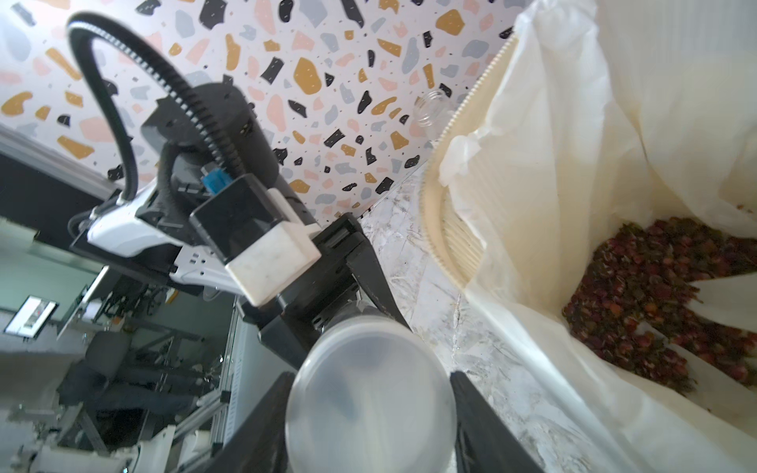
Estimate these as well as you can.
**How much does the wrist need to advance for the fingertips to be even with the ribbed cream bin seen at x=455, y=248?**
About 0.06 metres.

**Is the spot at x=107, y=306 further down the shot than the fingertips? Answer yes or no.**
No.

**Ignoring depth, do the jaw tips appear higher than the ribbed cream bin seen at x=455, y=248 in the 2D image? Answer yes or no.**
No.

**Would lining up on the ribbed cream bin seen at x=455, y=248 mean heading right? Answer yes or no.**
Yes.

